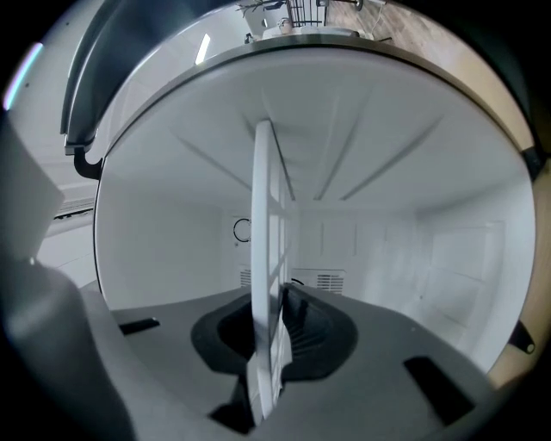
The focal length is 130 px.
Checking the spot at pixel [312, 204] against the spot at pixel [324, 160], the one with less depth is the spot at pixel [324, 160].
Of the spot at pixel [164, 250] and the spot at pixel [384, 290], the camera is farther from the spot at pixel [384, 290].
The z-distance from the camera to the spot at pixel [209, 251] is 8.7 inches.
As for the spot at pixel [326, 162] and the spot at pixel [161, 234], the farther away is the spot at pixel [161, 234].
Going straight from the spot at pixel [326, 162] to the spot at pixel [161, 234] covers 8.9 inches.
